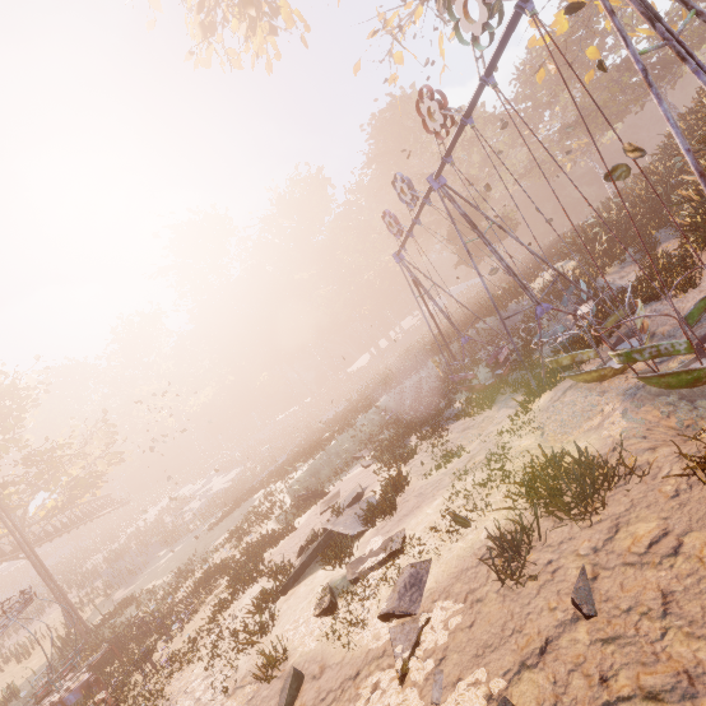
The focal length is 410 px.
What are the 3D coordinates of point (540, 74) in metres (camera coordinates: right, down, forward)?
(9.43, -14.01, 20.54)

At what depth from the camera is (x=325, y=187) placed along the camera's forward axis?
7185cm

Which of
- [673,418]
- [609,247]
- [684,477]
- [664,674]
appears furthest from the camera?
[609,247]

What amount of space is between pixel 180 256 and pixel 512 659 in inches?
2917

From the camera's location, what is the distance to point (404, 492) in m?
11.0

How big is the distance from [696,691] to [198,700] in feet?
27.9

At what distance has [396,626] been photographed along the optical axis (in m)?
5.96

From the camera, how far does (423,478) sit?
37.3ft

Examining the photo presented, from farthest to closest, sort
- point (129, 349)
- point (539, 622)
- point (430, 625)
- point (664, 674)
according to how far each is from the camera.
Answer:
point (129, 349) > point (430, 625) > point (539, 622) > point (664, 674)

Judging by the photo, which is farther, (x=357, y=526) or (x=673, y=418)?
(x=357, y=526)

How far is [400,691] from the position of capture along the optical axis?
4.89m

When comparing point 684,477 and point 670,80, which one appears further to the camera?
point 670,80

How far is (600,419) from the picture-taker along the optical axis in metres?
8.07

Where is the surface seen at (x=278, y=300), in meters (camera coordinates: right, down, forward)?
(-11.99, -8.53, 65.07)

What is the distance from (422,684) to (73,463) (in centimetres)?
3752

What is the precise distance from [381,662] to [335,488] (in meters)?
11.8

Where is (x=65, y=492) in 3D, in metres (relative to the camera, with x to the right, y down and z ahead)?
(-21.98, 10.63, 30.88)

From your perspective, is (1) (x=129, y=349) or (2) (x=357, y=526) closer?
(2) (x=357, y=526)

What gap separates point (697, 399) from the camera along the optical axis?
264 inches

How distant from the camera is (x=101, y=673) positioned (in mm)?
14383

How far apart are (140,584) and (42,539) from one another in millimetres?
9989

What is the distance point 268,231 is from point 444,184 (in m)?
60.9

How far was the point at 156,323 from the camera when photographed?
66.1 meters
